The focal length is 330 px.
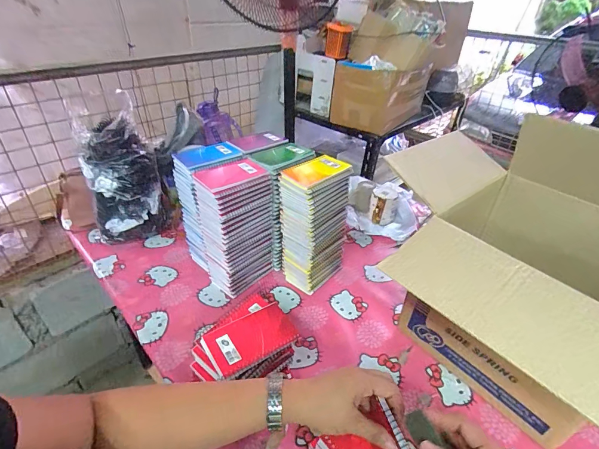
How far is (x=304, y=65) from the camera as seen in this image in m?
1.29

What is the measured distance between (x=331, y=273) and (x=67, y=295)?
2.842ft

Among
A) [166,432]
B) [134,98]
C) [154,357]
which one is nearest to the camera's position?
[166,432]

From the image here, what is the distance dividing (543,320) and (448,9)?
1435mm

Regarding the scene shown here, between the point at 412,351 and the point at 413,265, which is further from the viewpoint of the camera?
the point at 412,351

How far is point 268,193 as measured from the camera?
27.56 inches

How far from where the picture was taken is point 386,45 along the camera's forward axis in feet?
3.75

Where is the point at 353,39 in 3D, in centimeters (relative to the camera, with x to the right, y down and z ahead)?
(19.9, -67.5, 122.3)

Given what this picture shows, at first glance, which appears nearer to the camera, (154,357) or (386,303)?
(154,357)

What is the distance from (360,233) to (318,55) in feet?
2.33

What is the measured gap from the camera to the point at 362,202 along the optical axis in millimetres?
1101

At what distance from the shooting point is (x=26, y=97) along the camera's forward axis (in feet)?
2.74

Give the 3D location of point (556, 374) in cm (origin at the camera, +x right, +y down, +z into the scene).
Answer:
(27.8, 16.2, 36.2)

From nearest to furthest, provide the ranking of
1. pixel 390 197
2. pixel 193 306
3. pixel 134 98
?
pixel 193 306, pixel 390 197, pixel 134 98

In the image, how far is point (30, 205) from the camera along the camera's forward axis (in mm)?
965

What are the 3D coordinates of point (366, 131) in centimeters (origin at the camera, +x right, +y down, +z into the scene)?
(25.2, -34.8, 124.6)

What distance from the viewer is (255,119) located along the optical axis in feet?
4.80

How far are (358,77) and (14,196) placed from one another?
110.6 centimetres

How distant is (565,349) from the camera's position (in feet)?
1.24

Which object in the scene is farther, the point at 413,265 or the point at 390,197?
the point at 390,197

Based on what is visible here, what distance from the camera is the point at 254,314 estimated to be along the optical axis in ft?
1.82

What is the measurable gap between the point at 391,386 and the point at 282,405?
0.12 meters

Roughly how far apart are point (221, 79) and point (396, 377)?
3.709 ft
